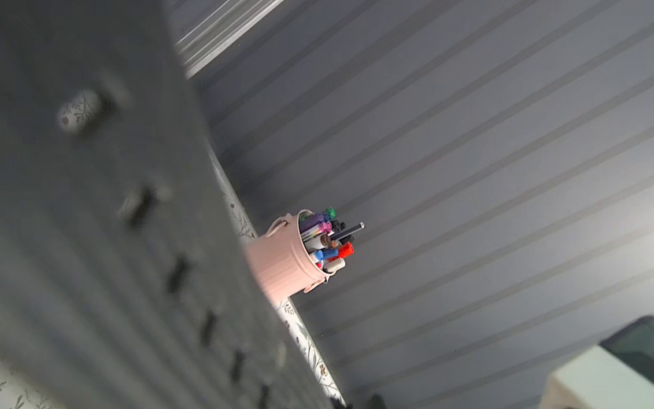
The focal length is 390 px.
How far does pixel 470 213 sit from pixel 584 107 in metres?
0.205

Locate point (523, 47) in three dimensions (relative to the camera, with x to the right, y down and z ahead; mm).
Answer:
(276, -206, 525)

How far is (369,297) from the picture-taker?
0.660 metres

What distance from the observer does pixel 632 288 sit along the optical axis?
1.750 feet

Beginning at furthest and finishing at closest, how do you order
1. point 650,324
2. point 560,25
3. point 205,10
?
point 205,10
point 560,25
point 650,324

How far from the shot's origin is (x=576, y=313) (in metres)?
0.562

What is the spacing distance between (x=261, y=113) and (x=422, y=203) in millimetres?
303

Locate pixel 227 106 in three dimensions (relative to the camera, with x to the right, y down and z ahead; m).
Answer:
(-0.170, -0.160, 0.682)

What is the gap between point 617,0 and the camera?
1.578 ft

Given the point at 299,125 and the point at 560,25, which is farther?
the point at 299,125

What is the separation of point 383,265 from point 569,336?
0.297m

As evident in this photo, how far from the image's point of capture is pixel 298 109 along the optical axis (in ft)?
2.108

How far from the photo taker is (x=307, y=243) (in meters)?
0.504

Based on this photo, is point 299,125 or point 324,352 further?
point 324,352

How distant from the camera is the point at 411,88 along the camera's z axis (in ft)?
1.906

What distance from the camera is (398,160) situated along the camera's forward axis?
0.606 meters

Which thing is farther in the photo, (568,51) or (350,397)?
(350,397)

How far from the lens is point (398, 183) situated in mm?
612

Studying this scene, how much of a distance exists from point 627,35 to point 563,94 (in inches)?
3.90

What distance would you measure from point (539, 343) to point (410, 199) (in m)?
0.287

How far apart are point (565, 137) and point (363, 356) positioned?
1.507 ft

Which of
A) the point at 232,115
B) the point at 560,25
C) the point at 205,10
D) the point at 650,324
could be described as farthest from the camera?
the point at 232,115

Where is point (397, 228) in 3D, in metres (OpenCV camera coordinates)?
(0.116, 0.036, 0.624)
